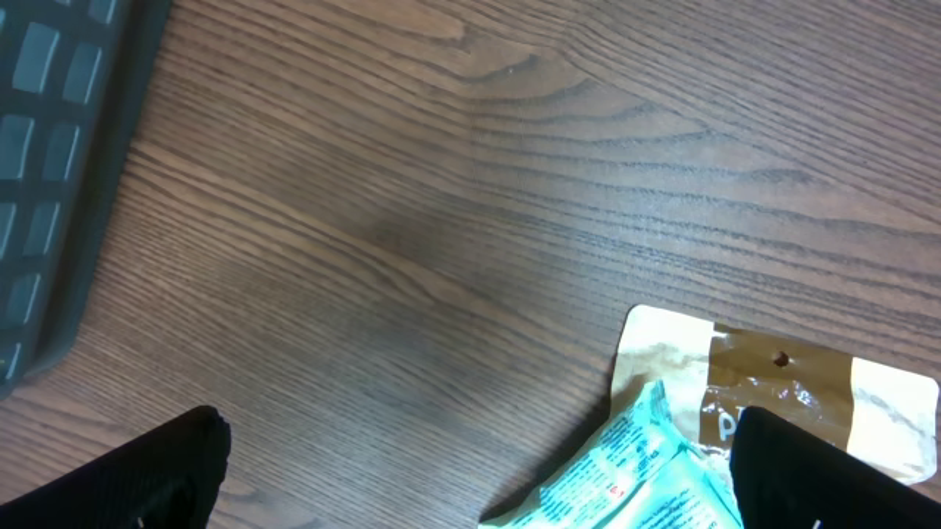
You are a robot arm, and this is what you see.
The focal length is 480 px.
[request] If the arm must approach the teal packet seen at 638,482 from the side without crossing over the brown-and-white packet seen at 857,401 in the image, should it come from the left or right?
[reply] left
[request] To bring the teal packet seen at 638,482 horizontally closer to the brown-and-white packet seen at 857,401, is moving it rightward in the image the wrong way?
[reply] no
